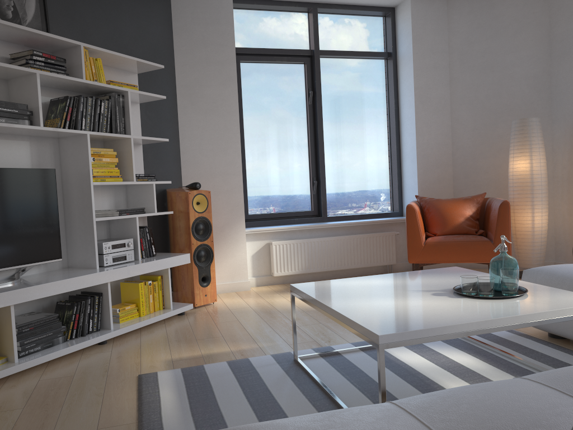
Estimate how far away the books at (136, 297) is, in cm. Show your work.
Edge pixels: (137, 281), (139, 316)
Actual span ≈ 27.5 cm
Span in the image = √((139 − 137)² + (316 − 281)²) = 35 px
Focal length ≈ 500 px
Distance = focal length × actual span / span in the image = 500 × 27.5 / 35 = 392.9 cm
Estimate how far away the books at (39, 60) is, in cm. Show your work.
Edge pixels: (16, 57), (66, 63)
Actual span ≈ 32.9 cm
Span in the image = √((66 − 16)² + (63 − 57)²) = 50 px
Distance = focal length × actual span / span in the image = 500 × 32.9 / 50 = 329.0 cm
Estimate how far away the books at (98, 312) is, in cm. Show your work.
Edge pixels: (94, 292), (93, 331)
Actual span ≈ 27.8 cm
Span in the image = √((94 − 93)² + (331 − 292)²) = 39 px
Distance = focal length × actual span / span in the image = 500 × 27.8 / 39 = 356.4 cm
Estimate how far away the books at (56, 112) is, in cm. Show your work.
Edge pixels: (61, 96), (53, 127)
Actual span ≈ 21.4 cm
Span in the image = √((61 − 53)² + (127 − 96)²) = 32 px
Distance = focal length × actual span / span in the image = 500 × 21.4 / 32 = 334.4 cm
